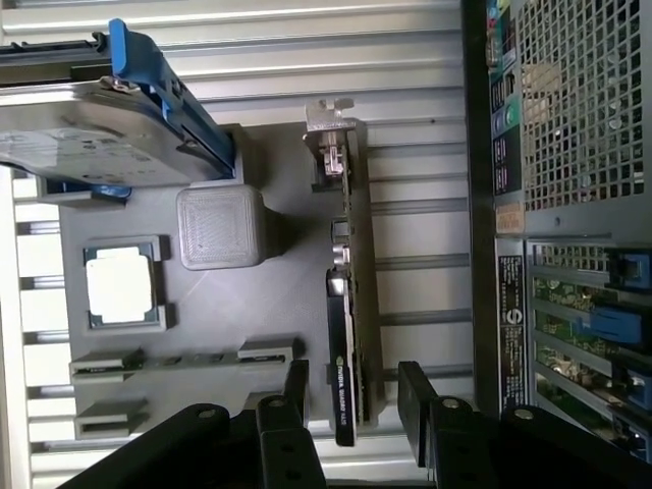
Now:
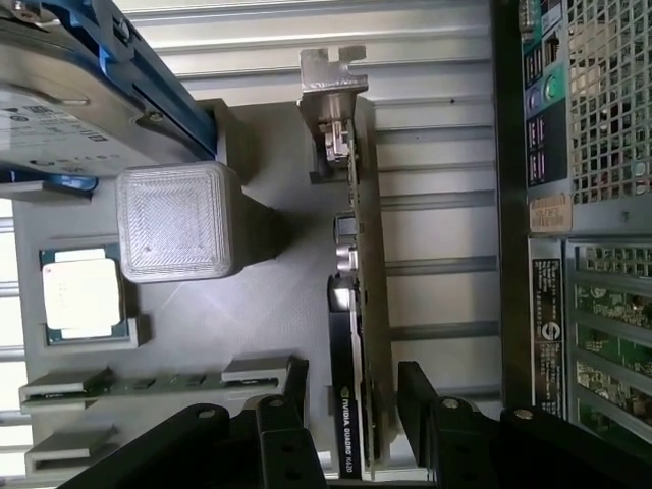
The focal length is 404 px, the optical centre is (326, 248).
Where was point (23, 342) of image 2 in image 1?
[68, 327]
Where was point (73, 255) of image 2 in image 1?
[112, 252]
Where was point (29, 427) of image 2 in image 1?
[72, 399]
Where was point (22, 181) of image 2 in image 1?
[73, 191]
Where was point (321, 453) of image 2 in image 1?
[321, 421]
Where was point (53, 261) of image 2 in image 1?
[95, 257]
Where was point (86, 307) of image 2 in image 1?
[123, 296]
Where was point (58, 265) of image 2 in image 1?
[99, 261]
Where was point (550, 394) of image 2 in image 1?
[514, 370]
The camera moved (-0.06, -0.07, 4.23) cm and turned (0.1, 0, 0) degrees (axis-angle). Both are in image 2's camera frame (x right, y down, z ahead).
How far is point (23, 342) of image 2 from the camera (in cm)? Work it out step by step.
Same point in image 1: (68, 327)
Lens distortion: small
Corrected for the turn = (68, 327) rotated by (-0.1, 0, 0) degrees = (68, 328)
Disparity in x = 68 - 23 = 45 px
Pixels from centre = 68 - 326 = -258 px
Depth = (focal length * move right - pixels from centre * move ahead) / disparity = (404 * (-0.06) - (-258) * 4.23) / 45 = (-24.24 - (-1091.34)) / 45 = 1067.1 / 45 = 23.7 cm
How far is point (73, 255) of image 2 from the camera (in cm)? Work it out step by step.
Same point in image 1: (112, 252)
Lens distortion: small
Corrected for the turn = (112, 252) rotated by (-0.1, 0, 0) degrees = (112, 253)
Disparity in x = 112 - 73 = 39 px
Pixels from centre = 112 - 326 = -214 px
Depth = (focal length * move right - pixels from centre * move ahead) / disparity = (404 * (-0.06) - (-214) * 4.23) / 39 = (-24.24 - (-905.22)) / 39 = 880.98 / 39 = 22.6 cm
